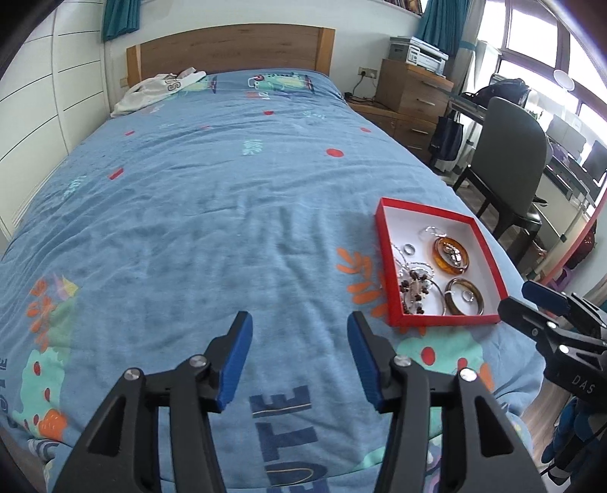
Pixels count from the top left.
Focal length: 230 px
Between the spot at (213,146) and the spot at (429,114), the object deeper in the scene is the spot at (429,114).
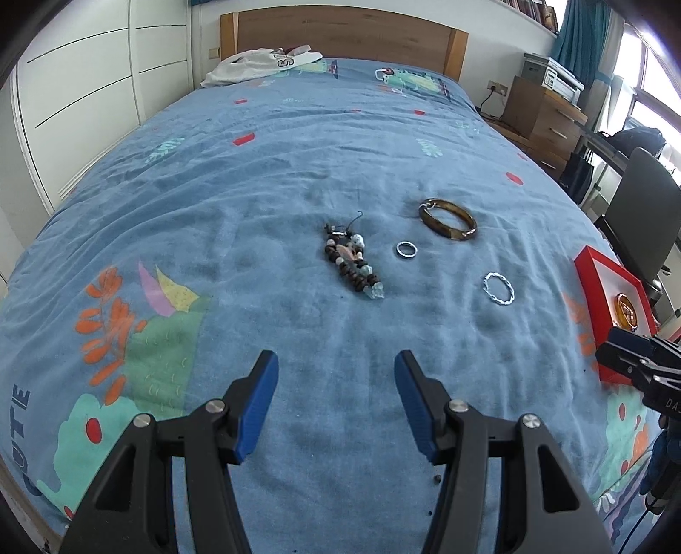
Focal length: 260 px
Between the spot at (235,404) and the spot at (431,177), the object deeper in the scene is the spot at (431,177).
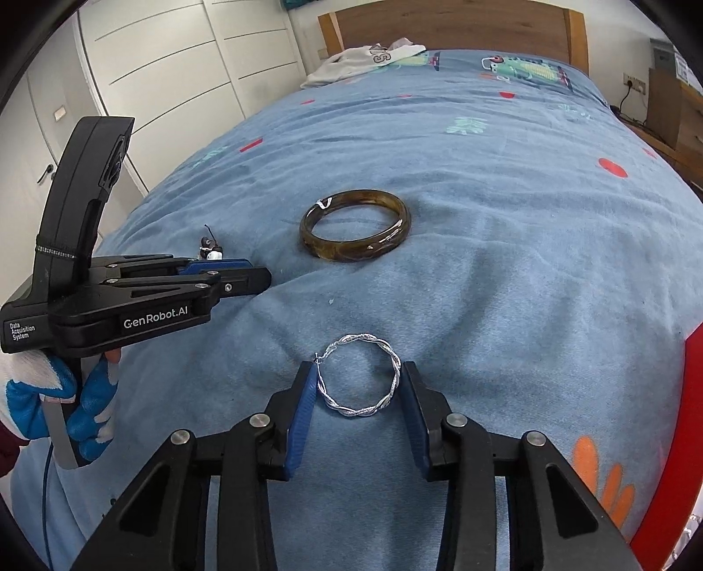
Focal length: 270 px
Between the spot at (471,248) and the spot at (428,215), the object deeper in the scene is the spot at (428,215).
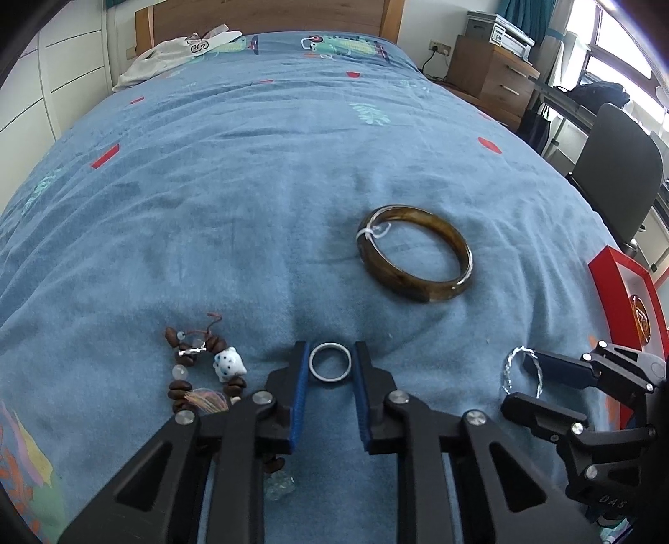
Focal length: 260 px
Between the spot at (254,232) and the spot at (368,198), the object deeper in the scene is the spot at (368,198).
